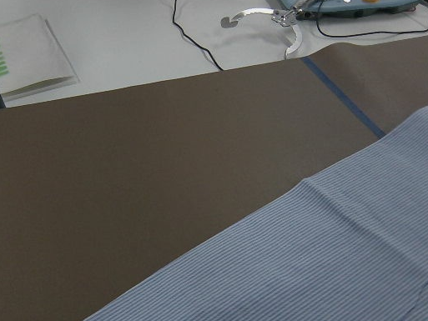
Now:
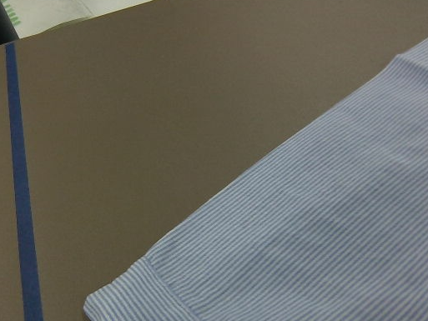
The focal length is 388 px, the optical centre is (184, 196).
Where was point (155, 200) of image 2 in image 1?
[82, 286]
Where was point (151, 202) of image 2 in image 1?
[78, 287]
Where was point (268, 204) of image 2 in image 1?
[171, 303]
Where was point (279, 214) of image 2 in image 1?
[177, 313]
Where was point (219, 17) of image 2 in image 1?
[171, 117]
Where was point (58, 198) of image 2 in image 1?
[2, 273]
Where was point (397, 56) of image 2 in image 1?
[304, 179]
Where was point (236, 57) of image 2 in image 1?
[177, 159]
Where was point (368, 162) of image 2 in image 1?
[258, 274]
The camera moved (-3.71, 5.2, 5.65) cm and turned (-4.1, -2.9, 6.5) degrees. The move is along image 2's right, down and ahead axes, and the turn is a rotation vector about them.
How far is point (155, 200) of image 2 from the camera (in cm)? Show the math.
In image 1: (82, 286)
Lens distortion: small
With the camera's turn undone = (82, 286) rotated by (4.1, 2.9, -6.5) degrees = (113, 266)
Shift in y = 266 - 200 = 66 px
Pixels from centre = 266 - 196 = 70 px
Depth = (focal length * move down - pixels from centre * move ahead) / shift = (388 * 5.2 - 70 * 5.65) / 66 = (2017.6 - 395.5) / 66 = 1622.1 / 66 = 24.6 cm
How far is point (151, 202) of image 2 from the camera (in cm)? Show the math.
In image 1: (78, 287)
Lens distortion: small
With the camera's turn undone = (78, 287) rotated by (4.1, 2.9, -6.5) degrees = (109, 267)
Shift in y = 267 - 202 = 65 px
Pixels from centre = 267 - 196 = 71 px
Depth = (focal length * move down - pixels from centre * move ahead) / shift = (388 * 5.2 - 71 * 5.65) / 65 = (2017.6 - 401.15) / 65 = 1616.45 / 65 = 24.9 cm
